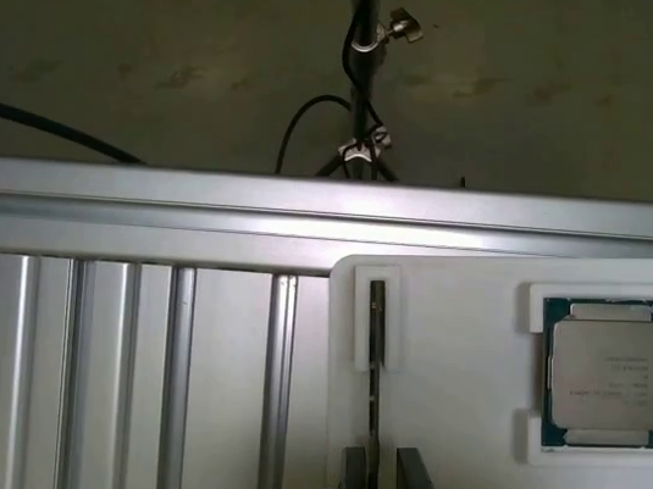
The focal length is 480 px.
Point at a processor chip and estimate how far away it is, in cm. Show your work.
Pixel: (609, 348)
Endpoints: (607, 445), (609, 302)
Size in pixels = √((609 - 607)² + (445 - 302)²) = 143 px
Real size ≈ 5.1 cm
Depth = focal length × real size / size in pixels = 480 × 5.1 / 143 = 17.1 cm
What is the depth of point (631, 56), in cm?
107.7
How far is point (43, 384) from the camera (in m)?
0.188
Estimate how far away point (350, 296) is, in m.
0.179
